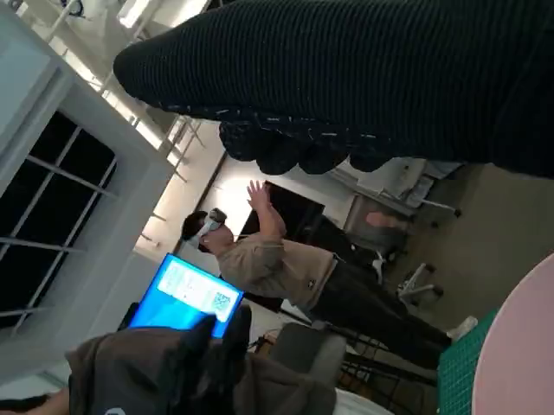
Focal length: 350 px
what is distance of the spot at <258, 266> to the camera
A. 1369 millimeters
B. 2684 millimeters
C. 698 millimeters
A.
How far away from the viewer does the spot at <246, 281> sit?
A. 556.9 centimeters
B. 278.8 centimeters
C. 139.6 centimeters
C.
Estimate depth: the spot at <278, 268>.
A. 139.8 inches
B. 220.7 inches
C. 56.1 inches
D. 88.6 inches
C.
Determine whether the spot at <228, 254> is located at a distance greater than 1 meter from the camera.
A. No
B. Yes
B.
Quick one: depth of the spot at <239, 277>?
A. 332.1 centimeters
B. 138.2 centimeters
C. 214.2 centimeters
B.
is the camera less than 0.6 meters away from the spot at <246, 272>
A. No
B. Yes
A.
